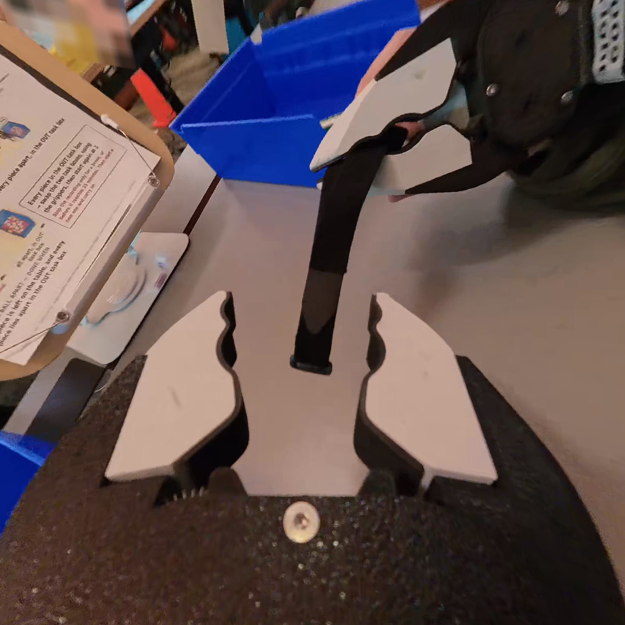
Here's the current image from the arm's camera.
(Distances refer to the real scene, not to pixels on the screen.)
### How far off is the spot at pixel 568,415 from the spot at pixel 399,235?
Best guess: 7.9 in.

### Estimate depth: the spot at pixel 568,415.
7.4 in or so.

### Give the depth of the spot at pixel 443,288 relative to the camera.
The spot at pixel 443,288 sits about 10.3 in away.

### Estimate how far from the lens the spot at pixel 399,235 is.
That's 12.2 in.

### Depth comparison between the spot at pixel 13,331 and the spot at pixel 567,301: which is farther?
I think the spot at pixel 13,331.

### Could you estimate how far the spot at pixel 606,362 is from the camera?
Close to 7.7 in.

